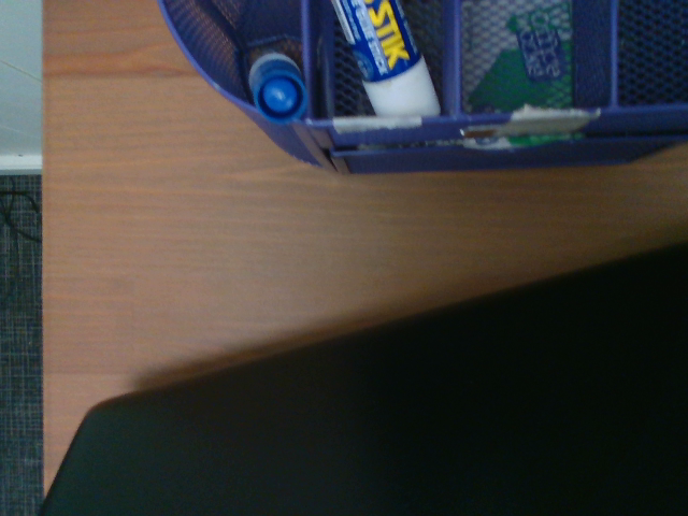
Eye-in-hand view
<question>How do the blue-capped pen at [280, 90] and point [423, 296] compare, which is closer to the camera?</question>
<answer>blue-capped pen at [280, 90]</answer>
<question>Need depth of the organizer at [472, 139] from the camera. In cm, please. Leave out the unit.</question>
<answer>19.4</answer>
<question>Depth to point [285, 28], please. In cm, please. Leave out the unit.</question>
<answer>25.1</answer>
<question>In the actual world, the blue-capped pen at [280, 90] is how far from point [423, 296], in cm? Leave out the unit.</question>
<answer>13.2</answer>
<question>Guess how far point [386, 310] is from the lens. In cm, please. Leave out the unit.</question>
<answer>26.2</answer>
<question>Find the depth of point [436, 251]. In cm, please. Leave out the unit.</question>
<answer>26.0</answer>
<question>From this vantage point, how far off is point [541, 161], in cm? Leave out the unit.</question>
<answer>24.1</answer>
